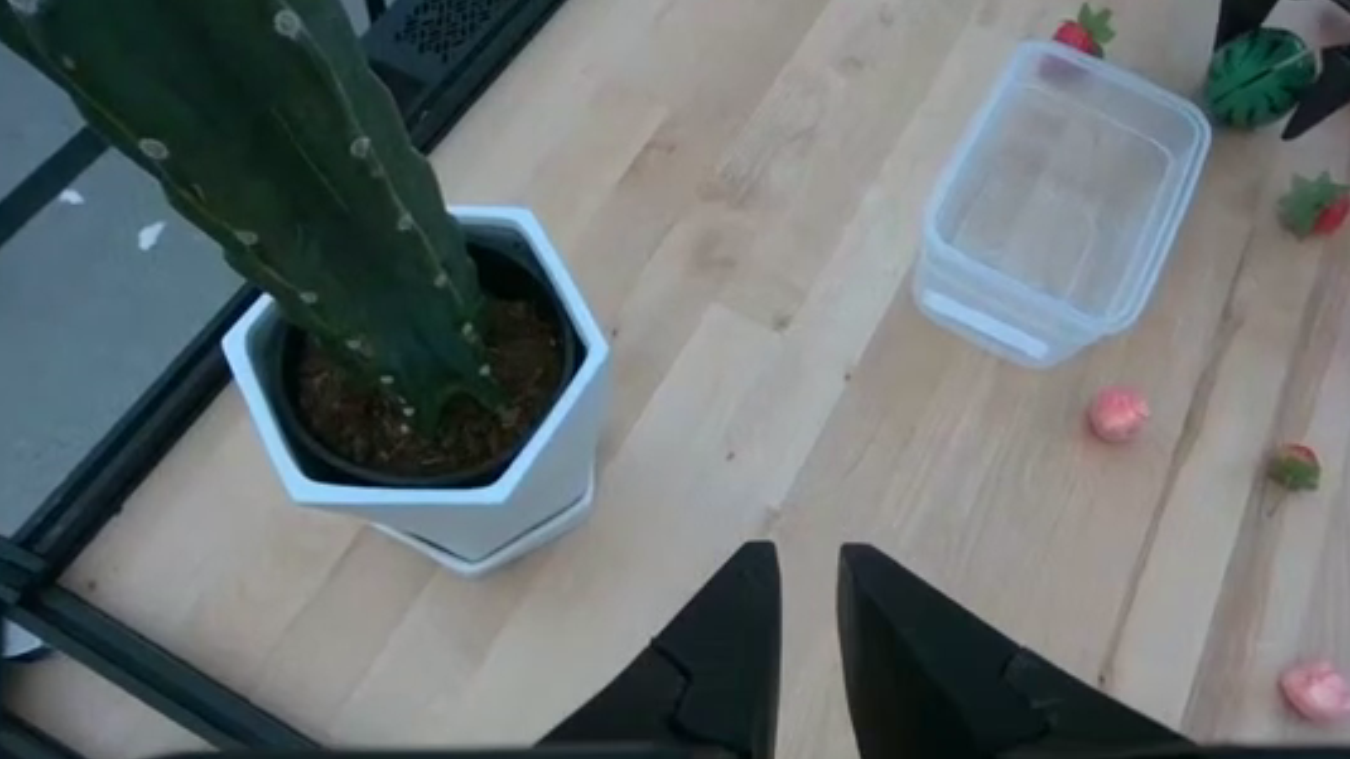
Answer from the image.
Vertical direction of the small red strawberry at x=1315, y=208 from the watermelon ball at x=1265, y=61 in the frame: down
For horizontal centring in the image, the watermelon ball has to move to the left.
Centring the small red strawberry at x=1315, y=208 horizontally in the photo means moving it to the left.
